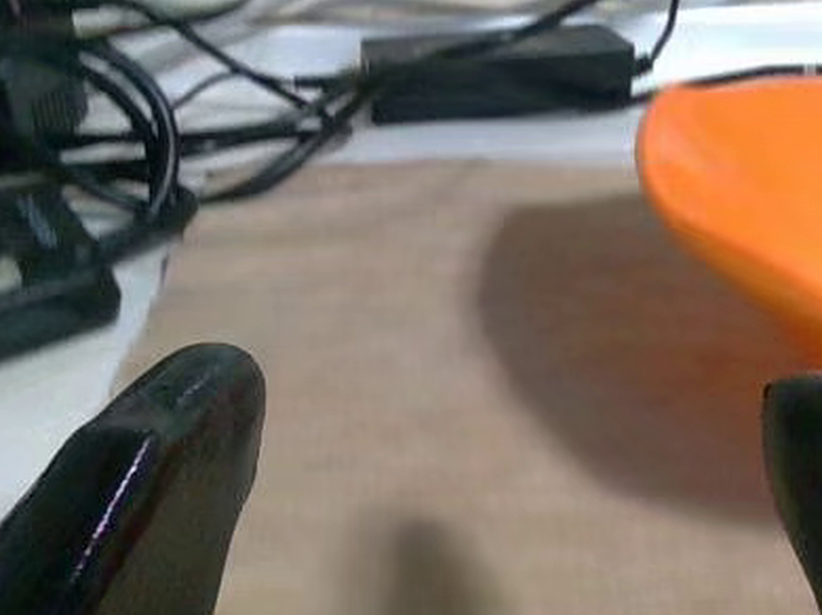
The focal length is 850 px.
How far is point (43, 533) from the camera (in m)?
0.063
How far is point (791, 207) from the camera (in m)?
0.246
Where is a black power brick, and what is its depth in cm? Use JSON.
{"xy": [570, 66], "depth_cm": 41.8}
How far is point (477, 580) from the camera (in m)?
0.169
